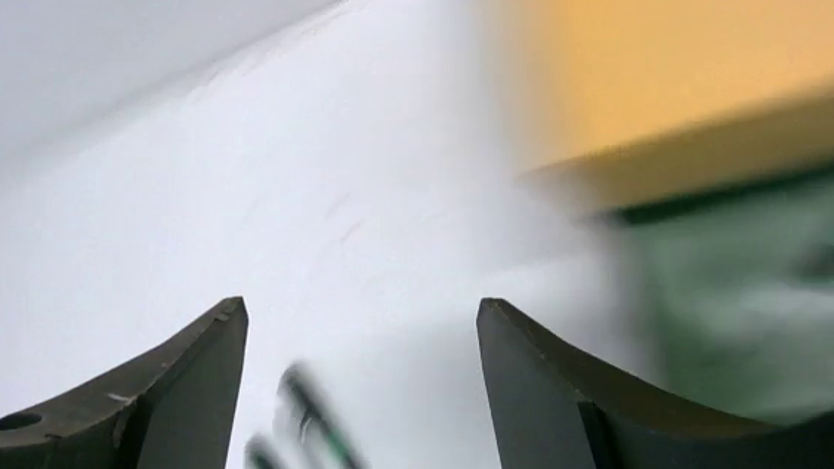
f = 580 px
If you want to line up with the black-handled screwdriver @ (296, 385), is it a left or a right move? left
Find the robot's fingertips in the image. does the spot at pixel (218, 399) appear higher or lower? lower
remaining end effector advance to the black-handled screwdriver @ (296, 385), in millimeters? 130
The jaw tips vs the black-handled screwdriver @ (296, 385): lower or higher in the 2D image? higher
